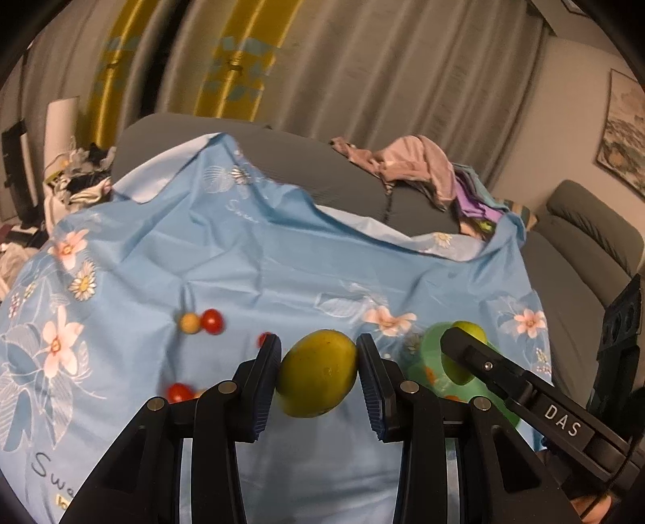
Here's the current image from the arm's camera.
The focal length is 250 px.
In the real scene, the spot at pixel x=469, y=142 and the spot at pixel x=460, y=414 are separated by 1467 millimeters, point to point.
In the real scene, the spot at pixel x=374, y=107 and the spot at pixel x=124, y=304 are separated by 1097 millimeters, point to point.
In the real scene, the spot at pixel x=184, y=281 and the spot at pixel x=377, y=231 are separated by 483 millimeters, point to point.
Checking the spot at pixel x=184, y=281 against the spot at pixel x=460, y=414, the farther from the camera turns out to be the spot at pixel x=184, y=281.
